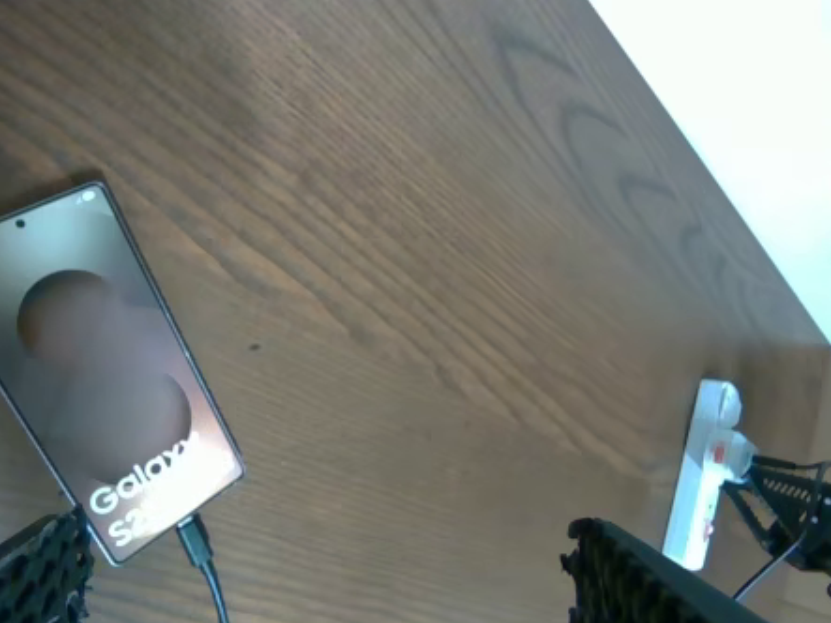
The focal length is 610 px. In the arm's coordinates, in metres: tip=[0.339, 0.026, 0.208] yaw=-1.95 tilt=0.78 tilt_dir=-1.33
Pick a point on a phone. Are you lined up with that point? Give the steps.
Phone: at (44, 278)
Where the gripper would land if it went straight down: (35, 401)
Error right in the picture ≈ 0.003 m
Error up in the picture ≈ 0.052 m
Picture right, in the arm's axes = (cos(yaw), sin(yaw)) = (cos(-1.95), sin(-1.95)) = (-0.370, -0.929)
Picture up, in the arm's axes = (-sin(yaw), cos(yaw)) = (0.929, -0.370)
Move = error right × picture right + error up × picture up = 0.003 × (-0.370, -0.929) + 0.052 × (0.929, -0.370) = (0.047, -0.022) m
Target = tip + move = (0.339, 0.026) + (0.047, -0.022) = (0.386, 0.004) m
Length of the move = √(0.047² + (-0.022)²) = 0.052 m
Lined up (within 0.02 m)? 0.052 ≥ 0.02, so no
